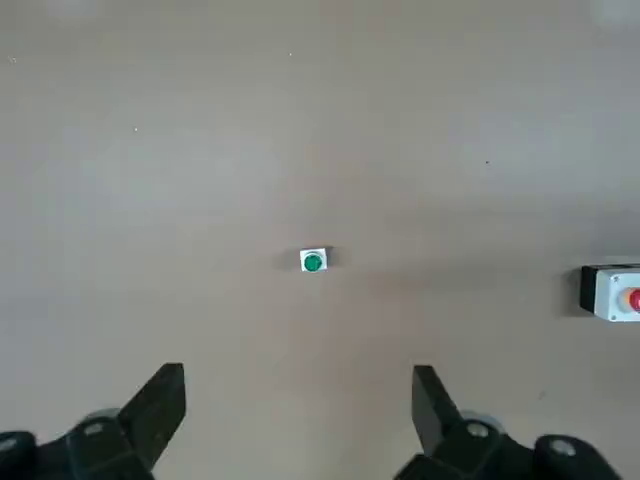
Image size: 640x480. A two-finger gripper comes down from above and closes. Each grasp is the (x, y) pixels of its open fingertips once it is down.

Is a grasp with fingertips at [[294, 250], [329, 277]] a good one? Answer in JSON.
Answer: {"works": true}

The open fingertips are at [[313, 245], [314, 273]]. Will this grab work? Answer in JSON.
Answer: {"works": true}

